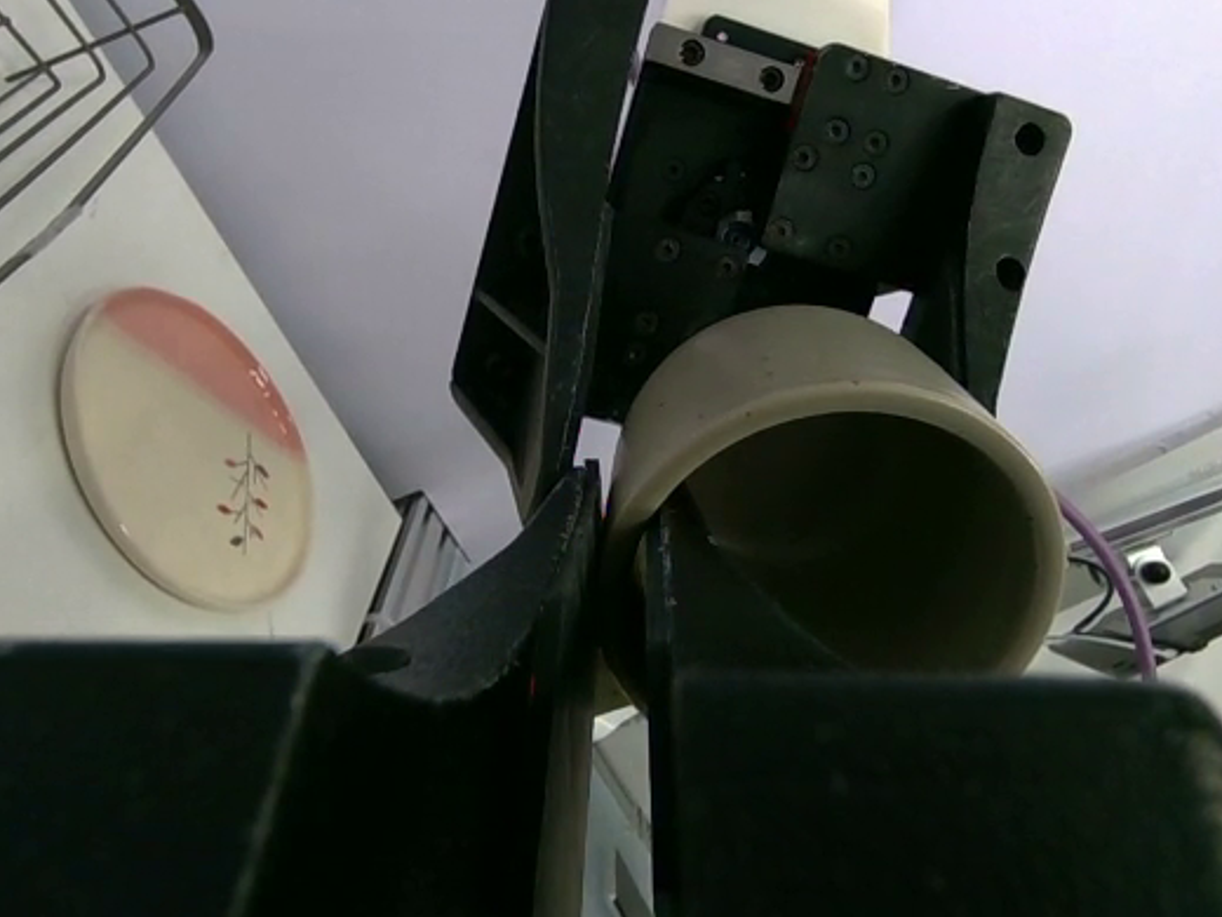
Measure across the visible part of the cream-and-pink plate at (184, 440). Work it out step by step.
Actual size ≈ 20.3 cm
Opposite edges: (109, 297), (261, 602)
Size in pixels = √((261 - 109)² + (602 - 297)²) = 341 px
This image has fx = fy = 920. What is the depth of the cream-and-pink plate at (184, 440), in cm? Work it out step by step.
Distance from the camera = focal length · actual size / size in pixels = 920 · 20.3 / 341 = 54.8 cm
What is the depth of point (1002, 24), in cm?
74.2
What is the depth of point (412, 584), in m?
0.78
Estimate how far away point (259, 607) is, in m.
0.57
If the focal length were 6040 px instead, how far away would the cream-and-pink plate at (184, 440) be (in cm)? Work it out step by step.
Distance from the camera = focal length · actual size / size in pixels = 6040 · 20.3 / 341 = 359.6 cm
